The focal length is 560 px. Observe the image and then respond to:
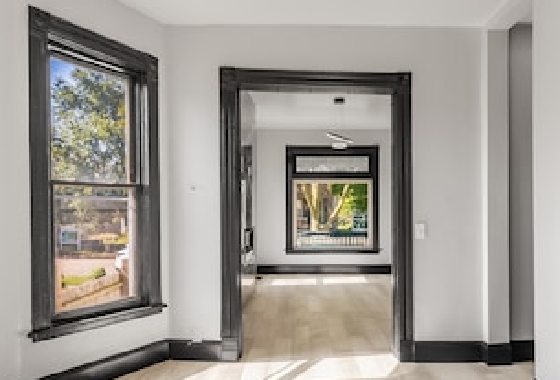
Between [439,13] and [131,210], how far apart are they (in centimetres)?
274

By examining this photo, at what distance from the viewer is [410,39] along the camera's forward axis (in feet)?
14.9

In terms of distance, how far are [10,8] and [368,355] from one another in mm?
3552

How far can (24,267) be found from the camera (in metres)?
3.42

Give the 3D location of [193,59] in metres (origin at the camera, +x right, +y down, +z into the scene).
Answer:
(-0.67, -1.03, 4.58)

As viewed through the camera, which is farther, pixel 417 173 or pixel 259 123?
pixel 259 123

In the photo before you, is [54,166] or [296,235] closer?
[54,166]

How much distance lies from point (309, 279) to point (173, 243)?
5.23m

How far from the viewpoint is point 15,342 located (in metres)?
3.34

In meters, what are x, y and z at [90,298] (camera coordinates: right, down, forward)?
(-1.30, 0.76, 3.97)

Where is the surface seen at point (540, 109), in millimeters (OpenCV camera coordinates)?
(1567, -480, 3311)

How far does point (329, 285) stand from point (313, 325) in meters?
2.98

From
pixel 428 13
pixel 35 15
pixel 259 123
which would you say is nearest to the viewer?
pixel 35 15

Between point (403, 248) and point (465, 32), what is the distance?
5.93 feet

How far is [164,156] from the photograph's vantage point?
4.51 metres

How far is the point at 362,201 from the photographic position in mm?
10465

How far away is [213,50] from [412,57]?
5.21ft

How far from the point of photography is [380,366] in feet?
14.1

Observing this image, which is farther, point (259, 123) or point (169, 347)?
point (259, 123)

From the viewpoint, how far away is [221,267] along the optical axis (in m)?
4.49

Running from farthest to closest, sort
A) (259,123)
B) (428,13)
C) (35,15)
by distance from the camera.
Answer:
(259,123), (428,13), (35,15)

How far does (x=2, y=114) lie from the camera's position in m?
3.28

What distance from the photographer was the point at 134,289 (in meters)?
4.34
